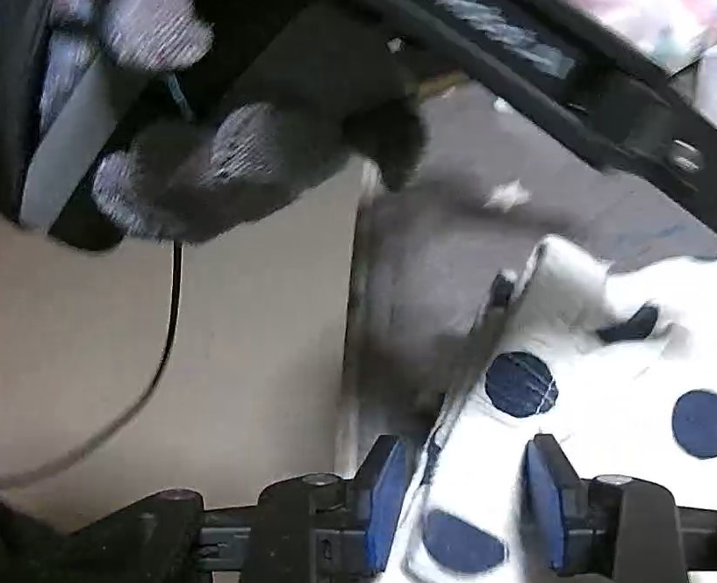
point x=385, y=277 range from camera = 285 millimeters.
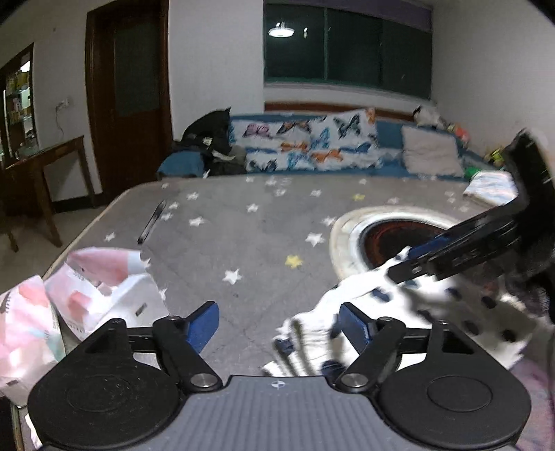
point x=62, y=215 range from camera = 2058 millimeters.
